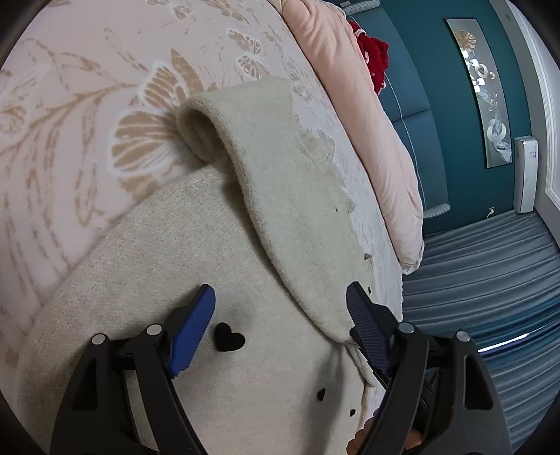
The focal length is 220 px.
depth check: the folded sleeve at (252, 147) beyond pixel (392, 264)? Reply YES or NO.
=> NO
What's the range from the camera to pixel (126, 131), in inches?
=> The camera is 3.6 in from pixel (126, 131).
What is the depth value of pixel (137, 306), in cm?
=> Approximately 7.7 cm.
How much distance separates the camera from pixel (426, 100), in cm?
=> 116.4 cm or so.
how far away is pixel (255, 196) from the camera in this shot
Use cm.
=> 14.1 cm or so.
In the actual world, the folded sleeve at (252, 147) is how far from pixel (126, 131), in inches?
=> It comes to 3.3 in.
